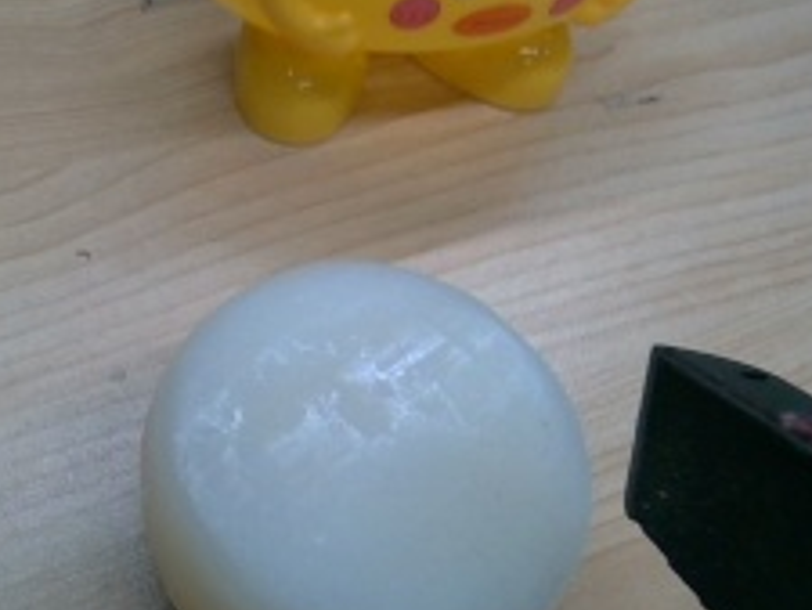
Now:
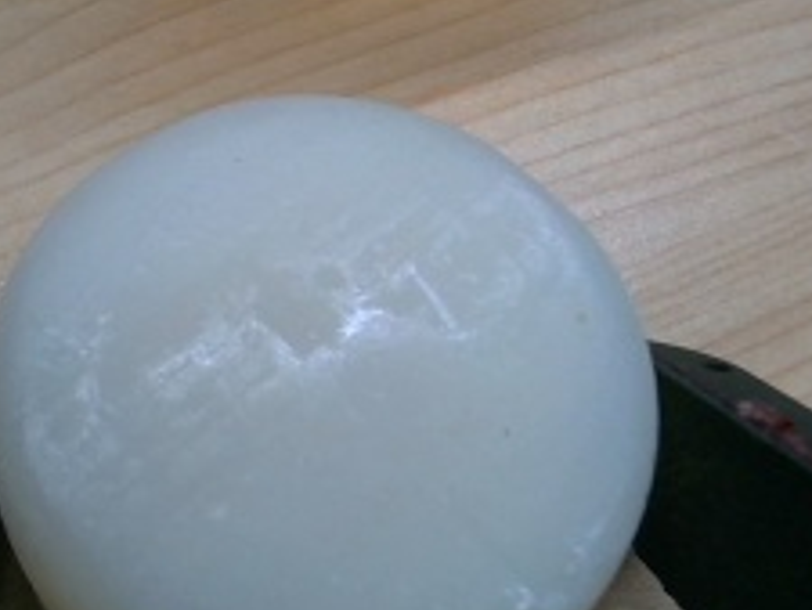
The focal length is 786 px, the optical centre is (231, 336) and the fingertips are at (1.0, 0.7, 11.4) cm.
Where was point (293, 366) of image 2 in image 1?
[363, 446]
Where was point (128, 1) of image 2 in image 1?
[196, 157]
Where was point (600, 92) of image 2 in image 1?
[551, 251]
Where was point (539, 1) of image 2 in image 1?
[506, 179]
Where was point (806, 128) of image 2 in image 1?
[697, 288]
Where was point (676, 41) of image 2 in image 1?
[606, 216]
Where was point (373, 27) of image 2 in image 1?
[383, 190]
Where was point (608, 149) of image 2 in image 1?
[556, 295]
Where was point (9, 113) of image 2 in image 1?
[106, 240]
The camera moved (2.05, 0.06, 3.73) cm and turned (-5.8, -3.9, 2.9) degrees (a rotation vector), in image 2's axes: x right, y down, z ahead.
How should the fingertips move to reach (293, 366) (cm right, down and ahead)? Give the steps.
Match in image 1: (363, 446)
Lens distortion: small
With the camera's turn undone = (363, 446) rotated by (5.8, 3.9, -2.9) degrees = (421, 359)
Shift in x = 421 - 293 = 128 px
Pixels from centre = 421 - 231 = 190 px
Depth = (focal length * move right - pixels from centre * move ahead) / shift = (786 * 2.05 - 190 * 3.73) / 128 = (1611.3 - 708.7) / 128 = 902.6 / 128 = 7.1 cm
Right of the camera = (x - centre x) * depth / focal length = (293 - 231) * 7.1 / 786 = 0.6 cm
Down from the camera = (y - centre y) * depth / focal length = (366 - 336) * 7.1 / 786 = 0.3 cm
Offset = (right, down, depth) - fingertips = (0.6, 0.3, 7.1) - (1.0, 0.7, 11.4) = (-0.4, -0.4, -4.3) cm
Between the fingers? maybe
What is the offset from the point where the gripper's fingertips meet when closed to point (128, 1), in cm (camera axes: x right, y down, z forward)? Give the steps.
Match in image 1: (196, 157)
Lens distortion: small
With the camera's turn undone = (196, 157) rotated by (5.8, 3.9, -2.9) degrees = (238, 72)
Shift in x = 238 - 128 = 110 px
Pixels from centre = 238 - 231 = 7 px
Depth = (focal length * move right - pixels from centre * move ahead) / shift = (786 * 2.05 - 7 * 3.73) / 110 = (1611.3 - 26.11) / 110 = 1585.19 / 110 = 14.4 cm
Right of the camera = (x - centre x) * depth / focal length = (128 - 231) * 14.4 / 786 = -1.9 cm
Down from the camera = (y - centre y) * depth / focal length = (1 - 336) * 14.4 / 786 = -6.1 cm
Offset = (right, down, depth) - fingertips = (-1.9, -6.1, 14.4) - (1.0, 0.7, 11.4) = (-2.9, -6.8, 3.0) cm
Between the fingers? no
